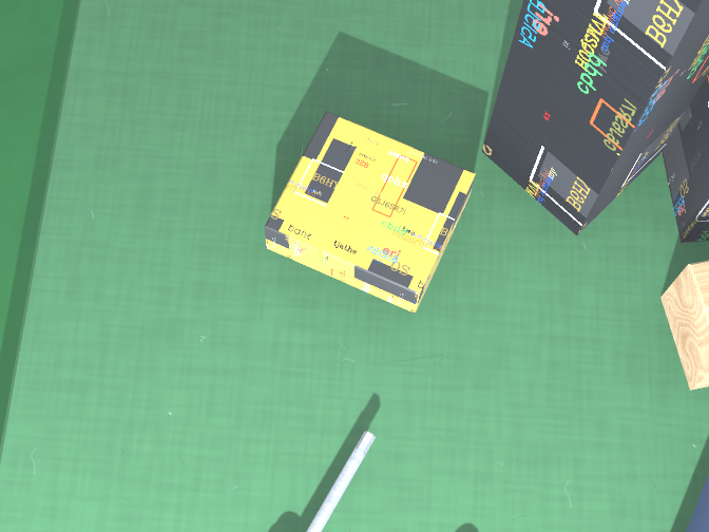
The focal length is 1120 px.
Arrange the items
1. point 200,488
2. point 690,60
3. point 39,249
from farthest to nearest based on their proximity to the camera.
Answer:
point 39,249 > point 200,488 > point 690,60

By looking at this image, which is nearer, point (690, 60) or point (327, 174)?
point (690, 60)

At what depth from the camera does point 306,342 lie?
0.551 metres

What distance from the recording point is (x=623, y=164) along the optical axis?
515mm

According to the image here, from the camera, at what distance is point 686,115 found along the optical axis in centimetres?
55.1

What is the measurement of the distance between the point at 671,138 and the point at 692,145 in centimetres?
3.0

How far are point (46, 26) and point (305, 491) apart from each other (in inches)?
40.48

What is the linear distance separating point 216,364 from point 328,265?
73mm

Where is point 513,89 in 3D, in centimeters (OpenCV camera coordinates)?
(7.3, -8.2, 51.9)

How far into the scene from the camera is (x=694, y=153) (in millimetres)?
544

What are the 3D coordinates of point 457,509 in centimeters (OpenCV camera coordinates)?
(4.8, 11.4, 52.4)

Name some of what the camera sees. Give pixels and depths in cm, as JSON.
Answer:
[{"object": "box", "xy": [369, 211], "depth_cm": 54.6}]

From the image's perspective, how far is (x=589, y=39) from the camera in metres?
0.445

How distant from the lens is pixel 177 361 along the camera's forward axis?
1.794 ft

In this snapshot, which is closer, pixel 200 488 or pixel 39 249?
pixel 200 488

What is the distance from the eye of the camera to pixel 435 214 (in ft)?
1.790

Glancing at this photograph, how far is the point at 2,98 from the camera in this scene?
1.363m

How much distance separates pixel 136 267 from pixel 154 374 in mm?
57
